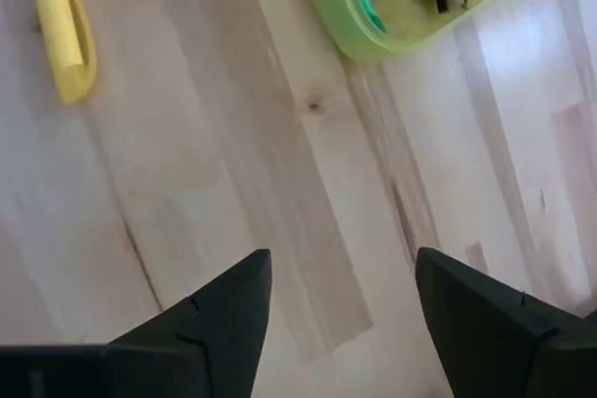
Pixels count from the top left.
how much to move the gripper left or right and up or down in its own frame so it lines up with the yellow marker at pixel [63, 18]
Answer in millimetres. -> 110 mm left, 74 mm up
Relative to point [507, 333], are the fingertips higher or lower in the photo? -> higher
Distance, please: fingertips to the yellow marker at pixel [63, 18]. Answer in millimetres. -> 148 mm
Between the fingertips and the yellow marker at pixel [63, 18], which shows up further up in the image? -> the yellow marker at pixel [63, 18]
